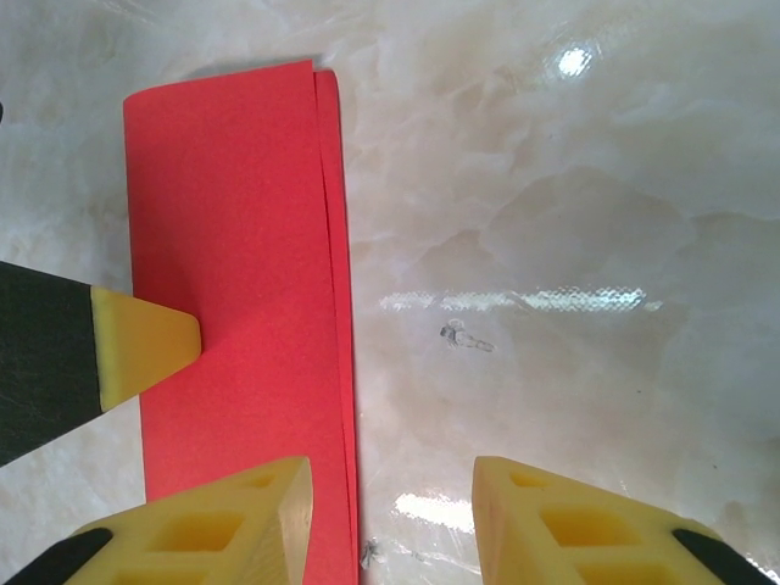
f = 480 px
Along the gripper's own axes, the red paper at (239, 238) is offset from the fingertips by 0.057 meters to the left, 0.014 meters up and 0.103 meters forward.
